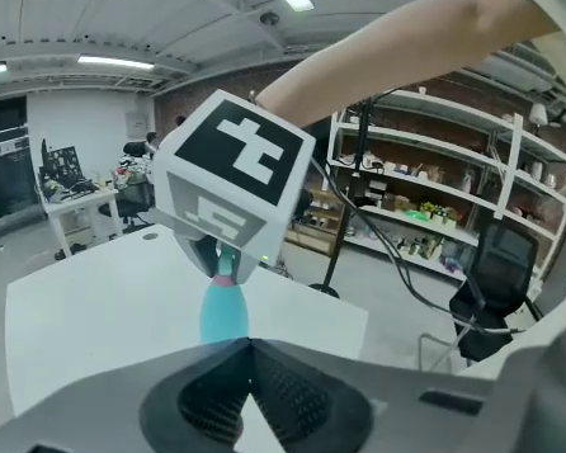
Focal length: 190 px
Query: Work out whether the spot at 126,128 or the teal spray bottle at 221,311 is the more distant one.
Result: the spot at 126,128
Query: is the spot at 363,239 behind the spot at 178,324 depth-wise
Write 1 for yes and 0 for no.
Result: 1
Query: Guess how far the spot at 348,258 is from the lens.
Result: 2388 millimeters
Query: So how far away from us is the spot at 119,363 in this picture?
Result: 200 millimeters
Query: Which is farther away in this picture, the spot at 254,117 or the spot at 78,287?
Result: the spot at 78,287
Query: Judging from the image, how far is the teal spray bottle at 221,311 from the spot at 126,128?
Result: 5532 millimeters
